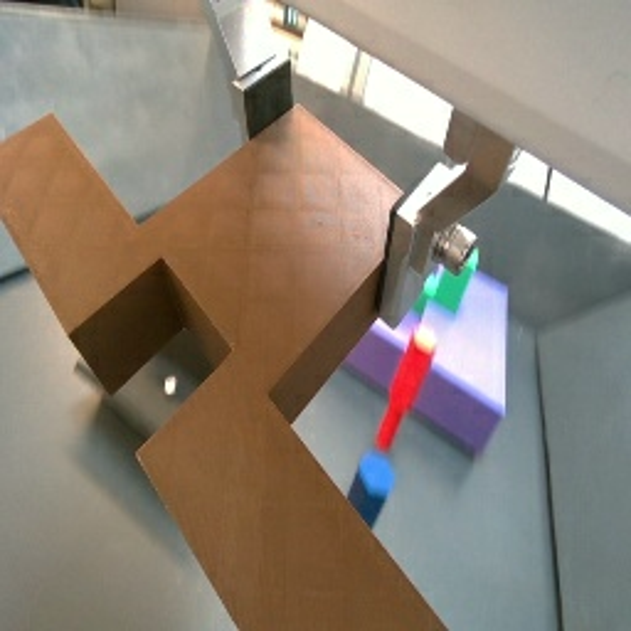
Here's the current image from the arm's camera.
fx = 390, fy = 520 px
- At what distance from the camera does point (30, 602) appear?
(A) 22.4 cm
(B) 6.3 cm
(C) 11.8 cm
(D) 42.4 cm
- (A) 22.4 cm
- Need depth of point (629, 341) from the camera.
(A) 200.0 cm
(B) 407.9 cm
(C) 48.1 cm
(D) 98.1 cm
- (C) 48.1 cm
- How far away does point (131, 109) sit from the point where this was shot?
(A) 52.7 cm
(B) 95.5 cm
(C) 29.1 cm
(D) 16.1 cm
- (A) 52.7 cm
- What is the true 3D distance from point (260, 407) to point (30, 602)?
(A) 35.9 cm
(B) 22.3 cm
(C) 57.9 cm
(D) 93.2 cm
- (B) 22.3 cm
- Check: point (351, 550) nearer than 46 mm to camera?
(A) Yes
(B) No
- (B) No
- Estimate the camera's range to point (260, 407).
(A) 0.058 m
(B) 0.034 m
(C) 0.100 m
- (C) 0.100 m
